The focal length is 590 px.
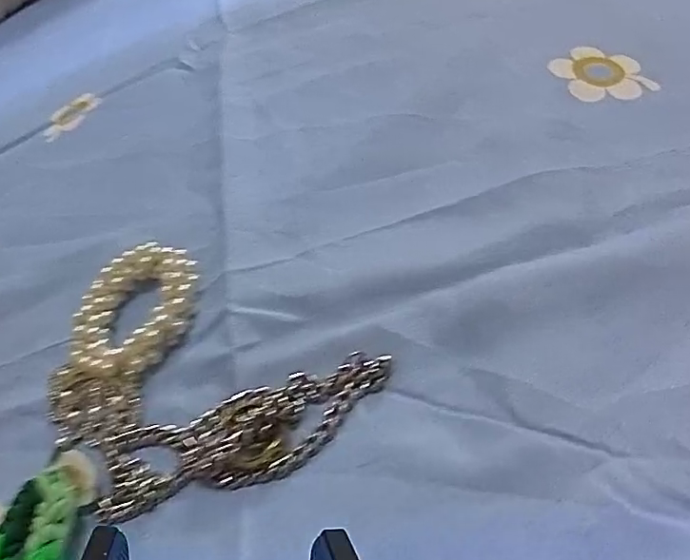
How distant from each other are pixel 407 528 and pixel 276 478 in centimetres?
4.3

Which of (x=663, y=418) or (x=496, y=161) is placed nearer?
(x=663, y=418)

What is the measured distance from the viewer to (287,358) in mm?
190

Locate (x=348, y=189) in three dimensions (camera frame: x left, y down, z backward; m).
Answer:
(-0.002, -0.036, -0.234)

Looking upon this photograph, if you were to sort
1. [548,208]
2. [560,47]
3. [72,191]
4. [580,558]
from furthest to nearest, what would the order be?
[72,191] → [560,47] → [548,208] → [580,558]

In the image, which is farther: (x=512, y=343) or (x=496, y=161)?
(x=496, y=161)

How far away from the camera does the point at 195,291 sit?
216 mm

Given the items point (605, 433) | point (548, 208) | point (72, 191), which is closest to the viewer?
point (605, 433)

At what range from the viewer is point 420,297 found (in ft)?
0.63

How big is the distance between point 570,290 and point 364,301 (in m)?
0.07

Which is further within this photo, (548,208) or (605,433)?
(548,208)

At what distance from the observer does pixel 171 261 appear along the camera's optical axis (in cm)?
22.3

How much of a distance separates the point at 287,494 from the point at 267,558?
0.02 m

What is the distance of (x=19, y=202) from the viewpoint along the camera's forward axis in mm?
316

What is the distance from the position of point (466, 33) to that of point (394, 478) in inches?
9.32

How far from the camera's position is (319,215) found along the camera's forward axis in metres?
0.23

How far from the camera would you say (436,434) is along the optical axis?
0.16m

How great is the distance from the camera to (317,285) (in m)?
0.21

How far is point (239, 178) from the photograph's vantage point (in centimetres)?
25.9

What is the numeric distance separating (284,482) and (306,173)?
0.442ft

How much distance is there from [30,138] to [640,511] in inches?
16.41

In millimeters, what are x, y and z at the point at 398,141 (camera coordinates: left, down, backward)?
(-24, -59, -246)

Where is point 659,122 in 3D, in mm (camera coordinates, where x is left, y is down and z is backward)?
(-135, -71, -218)
